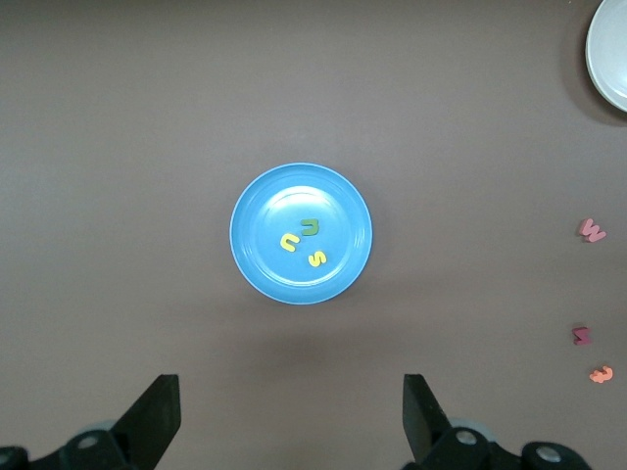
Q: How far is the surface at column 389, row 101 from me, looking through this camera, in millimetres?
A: 537
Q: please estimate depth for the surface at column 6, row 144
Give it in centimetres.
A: 53.8
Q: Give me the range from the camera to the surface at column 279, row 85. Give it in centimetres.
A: 53.5
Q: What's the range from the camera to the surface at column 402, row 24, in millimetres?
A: 529
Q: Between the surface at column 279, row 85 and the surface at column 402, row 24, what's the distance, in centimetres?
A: 19.2
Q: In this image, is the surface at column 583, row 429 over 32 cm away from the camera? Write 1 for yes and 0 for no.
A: 1
